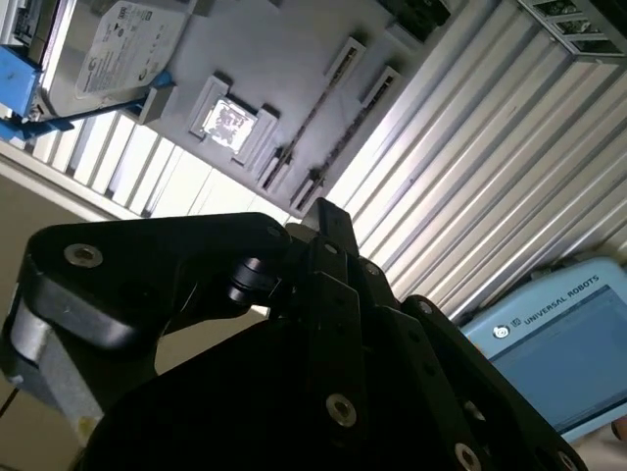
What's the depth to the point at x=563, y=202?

I'd estimate 369 mm.

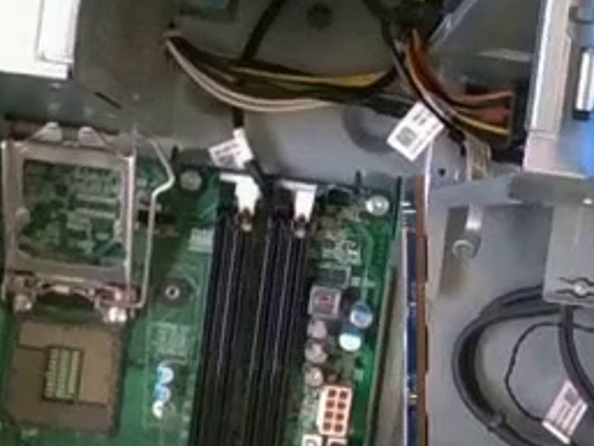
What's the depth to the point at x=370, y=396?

I'd estimate 357 mm.

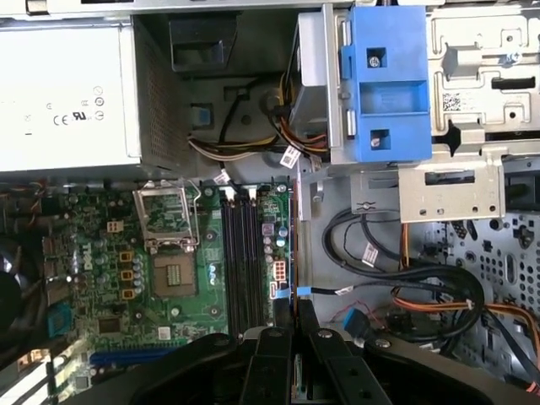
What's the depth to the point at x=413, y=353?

I'd estimate 100 mm.

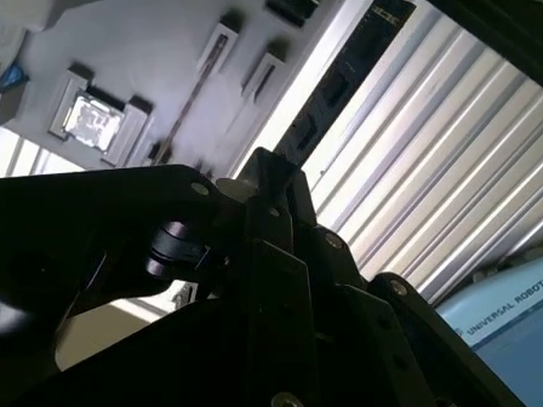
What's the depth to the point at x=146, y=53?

I'd estimate 329 mm.

